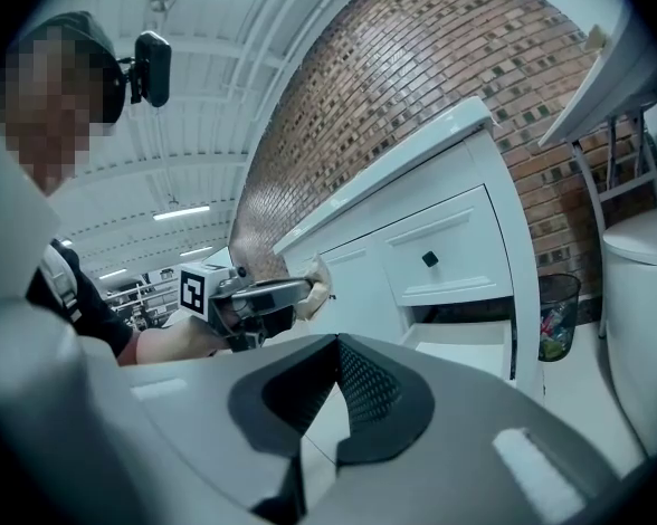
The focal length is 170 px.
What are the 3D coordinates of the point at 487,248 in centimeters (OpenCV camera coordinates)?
(30.7, -2.3, 24.9)

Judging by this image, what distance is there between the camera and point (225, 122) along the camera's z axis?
1.787m

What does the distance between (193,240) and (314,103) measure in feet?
16.143

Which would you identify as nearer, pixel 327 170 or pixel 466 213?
pixel 466 213

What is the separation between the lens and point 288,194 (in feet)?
5.634

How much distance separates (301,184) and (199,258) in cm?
494.9

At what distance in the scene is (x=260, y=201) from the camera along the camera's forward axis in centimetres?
243.6

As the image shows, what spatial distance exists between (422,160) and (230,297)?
0.431 metres

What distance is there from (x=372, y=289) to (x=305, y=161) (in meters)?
1.339

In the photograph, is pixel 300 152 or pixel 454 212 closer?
pixel 454 212

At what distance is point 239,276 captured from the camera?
256 millimetres

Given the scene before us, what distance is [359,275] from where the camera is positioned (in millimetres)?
540

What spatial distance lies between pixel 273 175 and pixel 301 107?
915 mm

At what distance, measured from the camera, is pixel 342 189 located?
457 millimetres

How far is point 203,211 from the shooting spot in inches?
139.08

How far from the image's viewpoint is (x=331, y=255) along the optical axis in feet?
2.051

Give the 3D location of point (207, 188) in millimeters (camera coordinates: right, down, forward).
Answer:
(-2610, -1549, 2995)

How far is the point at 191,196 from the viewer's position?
3.030m

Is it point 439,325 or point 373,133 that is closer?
point 439,325

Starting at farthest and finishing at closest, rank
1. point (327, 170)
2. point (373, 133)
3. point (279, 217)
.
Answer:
1. point (279, 217)
2. point (327, 170)
3. point (373, 133)

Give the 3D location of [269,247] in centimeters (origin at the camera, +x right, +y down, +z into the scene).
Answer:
(-90.7, -22.7, 253.0)

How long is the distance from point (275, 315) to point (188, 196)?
4352 millimetres

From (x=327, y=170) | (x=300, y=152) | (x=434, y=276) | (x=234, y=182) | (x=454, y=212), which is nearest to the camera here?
(x=454, y=212)
